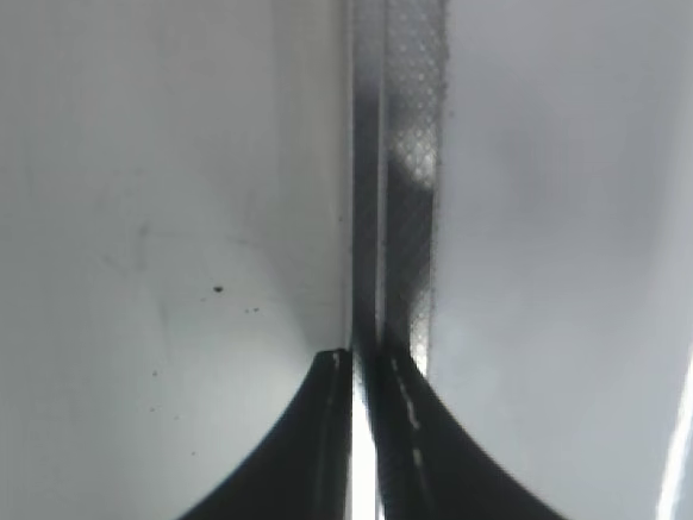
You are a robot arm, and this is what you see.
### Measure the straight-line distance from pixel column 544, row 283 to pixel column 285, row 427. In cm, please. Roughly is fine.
6 cm.

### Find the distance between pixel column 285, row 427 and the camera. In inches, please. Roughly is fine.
3 in.

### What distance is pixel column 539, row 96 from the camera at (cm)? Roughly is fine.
11 cm.

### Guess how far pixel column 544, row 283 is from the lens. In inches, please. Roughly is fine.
5 in.

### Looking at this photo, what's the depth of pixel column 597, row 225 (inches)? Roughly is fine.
5 in.

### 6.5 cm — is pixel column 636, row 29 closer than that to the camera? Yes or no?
No.

